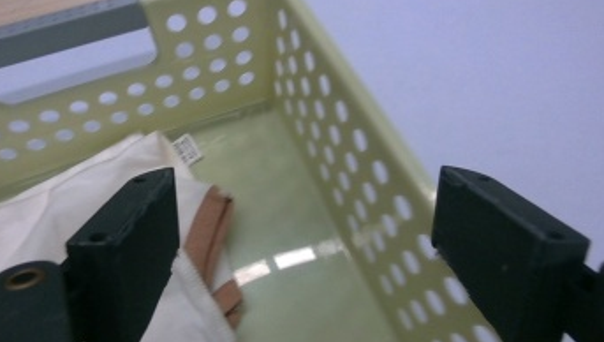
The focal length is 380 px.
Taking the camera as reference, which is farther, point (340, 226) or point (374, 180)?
point (340, 226)

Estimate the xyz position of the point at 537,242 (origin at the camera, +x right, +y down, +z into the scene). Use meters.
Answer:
(0.041, 0.012, 0.069)

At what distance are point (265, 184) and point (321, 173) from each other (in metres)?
0.034

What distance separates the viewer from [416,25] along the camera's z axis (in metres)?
0.285

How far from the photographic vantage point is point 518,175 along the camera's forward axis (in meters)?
0.223

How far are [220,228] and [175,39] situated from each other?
3.74 inches

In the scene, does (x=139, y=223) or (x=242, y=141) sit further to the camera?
(x=242, y=141)

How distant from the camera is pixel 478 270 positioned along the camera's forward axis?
0.279ft

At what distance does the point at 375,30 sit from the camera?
0.921 feet

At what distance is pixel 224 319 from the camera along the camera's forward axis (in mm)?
172

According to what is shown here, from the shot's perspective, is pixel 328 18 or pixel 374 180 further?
pixel 328 18

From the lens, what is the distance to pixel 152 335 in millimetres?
169

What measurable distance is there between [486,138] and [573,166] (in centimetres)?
4.8

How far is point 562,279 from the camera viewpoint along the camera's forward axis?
71 millimetres

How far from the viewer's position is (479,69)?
26.4cm

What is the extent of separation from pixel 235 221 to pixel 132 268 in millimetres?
128

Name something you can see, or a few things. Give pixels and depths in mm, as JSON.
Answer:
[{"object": "brown strap", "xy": [212, 235], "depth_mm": 178}, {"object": "cloth", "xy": [9, 224], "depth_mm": 175}]

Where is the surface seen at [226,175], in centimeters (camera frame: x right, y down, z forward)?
(-4.3, 0.2, 21.3)
